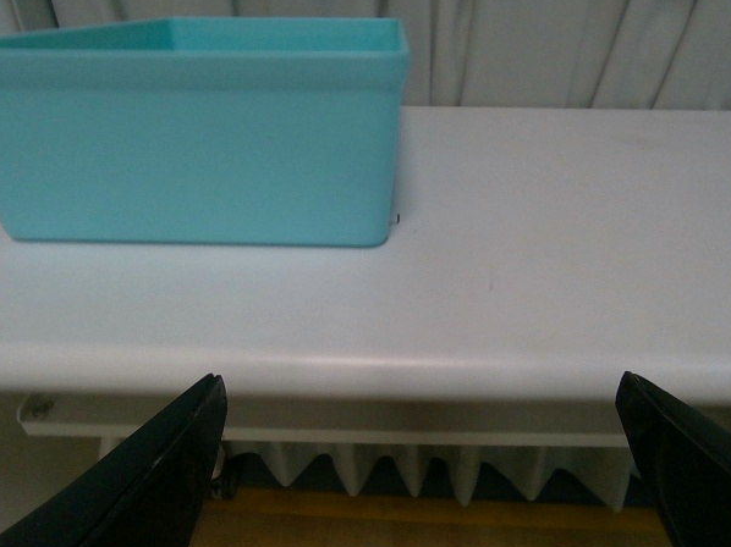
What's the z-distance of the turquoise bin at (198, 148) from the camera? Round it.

28 centimetres

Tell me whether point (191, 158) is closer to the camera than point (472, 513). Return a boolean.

true

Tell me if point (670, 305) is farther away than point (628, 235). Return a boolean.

false

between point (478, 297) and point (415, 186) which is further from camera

point (415, 186)

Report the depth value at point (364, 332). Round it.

24 centimetres

